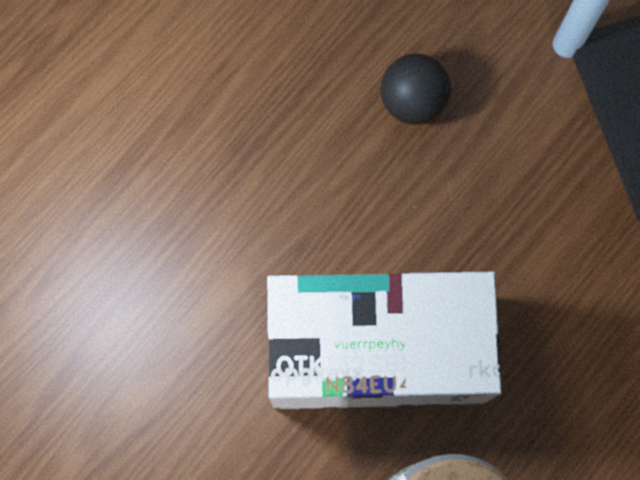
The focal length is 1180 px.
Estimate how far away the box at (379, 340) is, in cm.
63.1
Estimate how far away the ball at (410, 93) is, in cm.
70.1
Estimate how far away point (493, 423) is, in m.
0.69
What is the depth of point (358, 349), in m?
0.62
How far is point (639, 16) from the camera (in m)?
0.73
